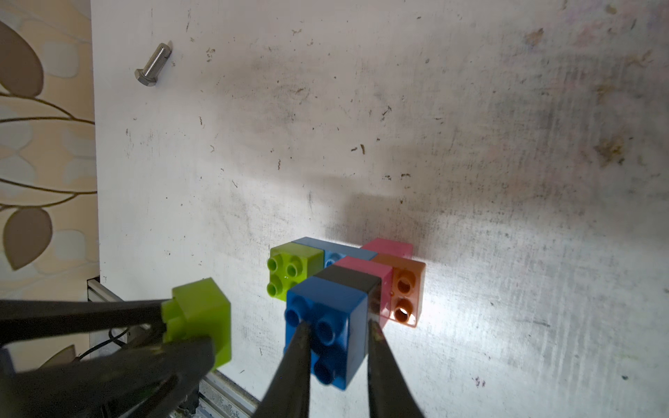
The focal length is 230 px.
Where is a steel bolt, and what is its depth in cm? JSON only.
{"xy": [147, 76], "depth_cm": 34.1}
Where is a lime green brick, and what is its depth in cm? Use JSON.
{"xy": [296, 260], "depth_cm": 16.4}
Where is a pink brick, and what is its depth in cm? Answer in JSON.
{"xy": [363, 266], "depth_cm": 14.0}
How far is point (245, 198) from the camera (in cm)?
27.4
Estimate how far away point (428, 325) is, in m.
0.188
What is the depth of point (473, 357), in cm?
17.4
